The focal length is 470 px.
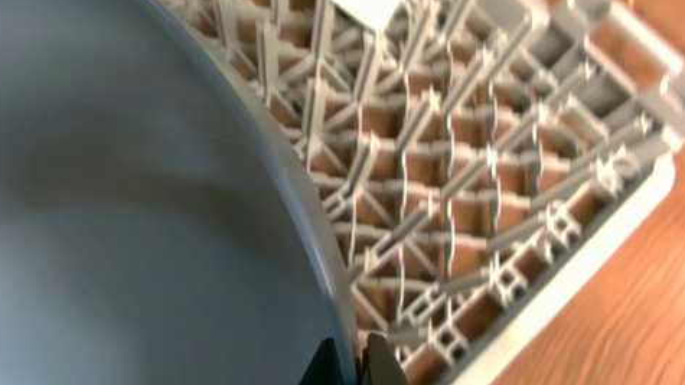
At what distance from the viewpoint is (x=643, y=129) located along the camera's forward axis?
14.52 inches

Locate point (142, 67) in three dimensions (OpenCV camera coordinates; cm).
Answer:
(-5.3, -3.3, 12.5)

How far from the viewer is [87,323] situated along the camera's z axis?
146 millimetres

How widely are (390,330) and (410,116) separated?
167 millimetres

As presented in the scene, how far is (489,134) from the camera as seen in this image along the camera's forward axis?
387mm

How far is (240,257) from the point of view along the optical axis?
0.127m

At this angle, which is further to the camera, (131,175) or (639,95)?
(639,95)

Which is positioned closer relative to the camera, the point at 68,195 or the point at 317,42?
the point at 68,195

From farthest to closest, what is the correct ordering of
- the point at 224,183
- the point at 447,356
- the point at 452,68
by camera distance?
the point at 452,68, the point at 447,356, the point at 224,183

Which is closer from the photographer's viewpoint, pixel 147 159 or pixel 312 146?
pixel 147 159

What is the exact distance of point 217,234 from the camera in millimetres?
129

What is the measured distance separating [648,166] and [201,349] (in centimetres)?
38.8

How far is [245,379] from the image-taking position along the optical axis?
0.439 ft

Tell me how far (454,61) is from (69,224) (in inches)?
13.28

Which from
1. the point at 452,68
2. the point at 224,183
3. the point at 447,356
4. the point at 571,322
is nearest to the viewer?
the point at 224,183

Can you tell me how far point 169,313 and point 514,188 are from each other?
31.3 cm

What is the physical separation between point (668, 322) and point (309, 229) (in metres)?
0.401

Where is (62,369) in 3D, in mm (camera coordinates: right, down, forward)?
(-91, 58, 149)

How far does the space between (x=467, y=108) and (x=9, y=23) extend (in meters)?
0.330

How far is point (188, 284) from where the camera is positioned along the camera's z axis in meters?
0.134

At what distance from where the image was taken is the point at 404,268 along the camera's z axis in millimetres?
343

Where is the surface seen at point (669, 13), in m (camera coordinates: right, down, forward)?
(0.311, -0.170, 0.444)

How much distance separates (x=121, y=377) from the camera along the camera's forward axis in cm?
14.6
